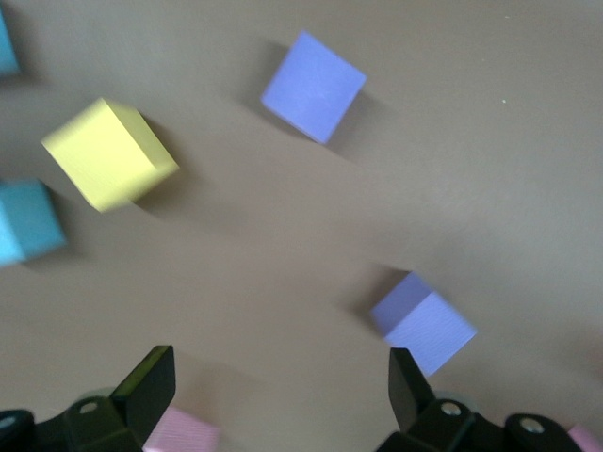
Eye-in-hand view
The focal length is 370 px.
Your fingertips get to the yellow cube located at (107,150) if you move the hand 141 mm left, 113 mm up and 126 mm forward.
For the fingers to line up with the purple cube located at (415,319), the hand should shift 104 mm right.
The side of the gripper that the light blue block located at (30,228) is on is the left.
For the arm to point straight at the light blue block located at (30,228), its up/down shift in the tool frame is 50 mm up.
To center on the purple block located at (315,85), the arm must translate right.
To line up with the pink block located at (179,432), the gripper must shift left.
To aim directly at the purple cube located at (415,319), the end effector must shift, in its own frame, down.
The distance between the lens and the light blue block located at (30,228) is 321 mm.
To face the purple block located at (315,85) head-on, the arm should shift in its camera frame up.
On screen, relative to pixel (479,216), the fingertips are lower.
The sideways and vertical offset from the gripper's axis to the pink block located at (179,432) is 121 mm left and 168 mm down.
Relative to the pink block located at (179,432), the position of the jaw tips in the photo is higher.
